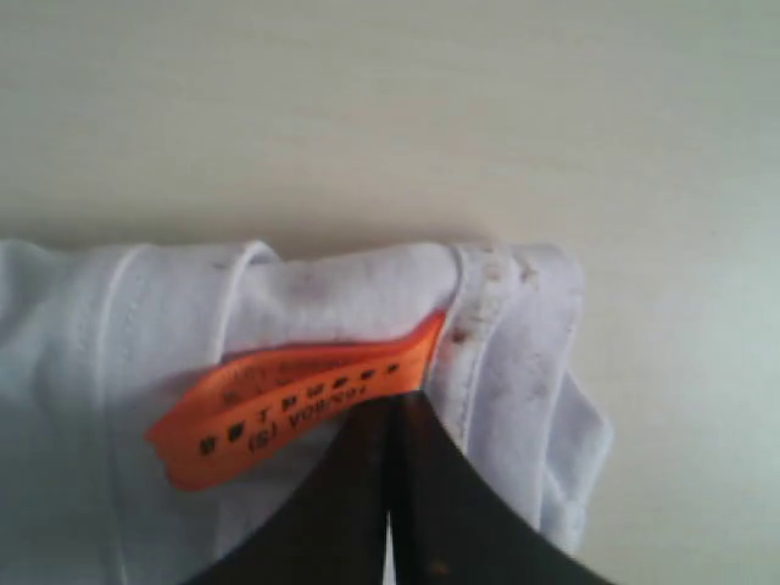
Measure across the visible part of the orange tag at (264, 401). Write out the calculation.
Actual size ≈ 5.3 cm
Edge pixels: (157, 454), (445, 314)
Apparent size = √((445 − 157)² + (454 − 314)²) = 320 px
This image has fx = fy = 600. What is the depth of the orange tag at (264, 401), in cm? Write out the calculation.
Depth = focal length × actual size / apparent size = 600 × 5.3 / 320 = 9.9 cm
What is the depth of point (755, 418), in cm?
15.0
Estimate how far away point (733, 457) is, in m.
0.15
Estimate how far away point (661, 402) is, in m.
0.14
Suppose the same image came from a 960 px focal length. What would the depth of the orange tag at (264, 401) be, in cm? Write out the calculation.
Depth = focal length × actual size / apparent size = 960 × 5.3 / 320 = 15.9 cm
